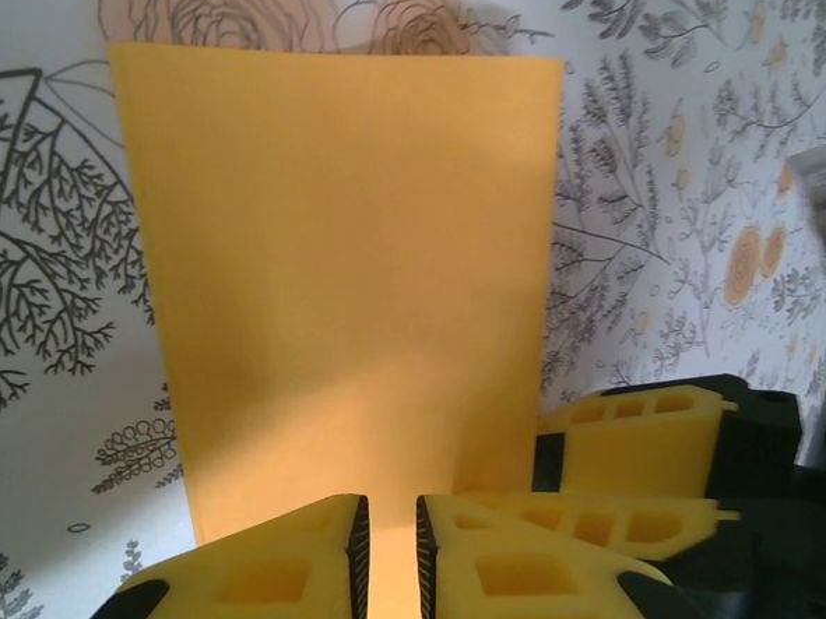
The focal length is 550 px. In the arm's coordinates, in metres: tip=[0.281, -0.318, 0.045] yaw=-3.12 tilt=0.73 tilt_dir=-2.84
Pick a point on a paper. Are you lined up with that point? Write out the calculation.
Paper: pixel (345, 211)
Going straight down, the gripper lands at: (302, 453)
Error right in the picture: about 0.011 m
Error up in the picture: about 0.050 m
Picture right, in the arm's axes = (cos(yaw), sin(yaw)) = (cos(-3.12), sin(-3.12)) = (-1.000, -0.022)
Picture up, in the arm's axes = (-sin(yaw), cos(yaw)) = (0.022, -1.000)
Move = error right * picture right + error up * picture up = 0.011 * (-1.000, -0.022) + 0.050 * (0.022, -1.000) = (-0.010, -0.050) m
New position = tip + move = (0.281, -0.318) + (-0.010, -0.050) = (0.271, -0.368) m
Distance to move = sqrt((-0.010)^2 + (-0.050)^2) = 0.051 m
Lined up (within 0.02 m)? 0.051 >= 0.02, so no
